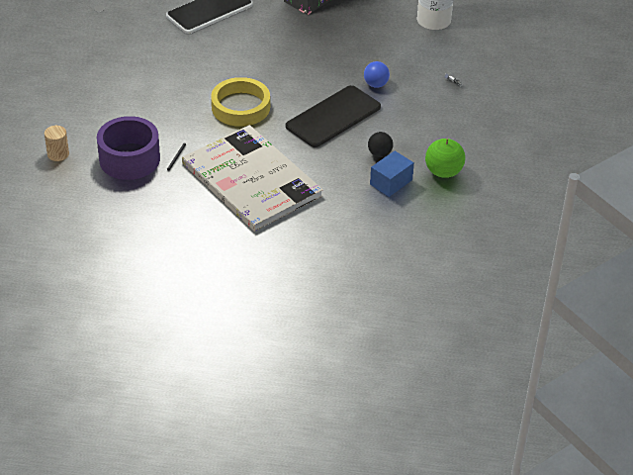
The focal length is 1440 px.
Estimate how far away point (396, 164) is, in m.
2.187
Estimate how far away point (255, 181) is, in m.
2.187
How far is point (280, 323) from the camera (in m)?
1.999
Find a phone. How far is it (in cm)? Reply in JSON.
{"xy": [205, 13], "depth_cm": 250.4}
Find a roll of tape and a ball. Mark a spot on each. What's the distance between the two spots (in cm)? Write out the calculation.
Roll of tape: pixel (132, 159), depth ≈ 217.7 cm
Ball: pixel (376, 74), depth ≈ 234.8 cm
Offset across the image ≈ 40.6 cm
Depth offset = 234.8 - 217.7 = 17.1 cm
Total distance = √(offset across the image² + depth offset²) = √(40.6² + 17.1²) = 44.1 cm
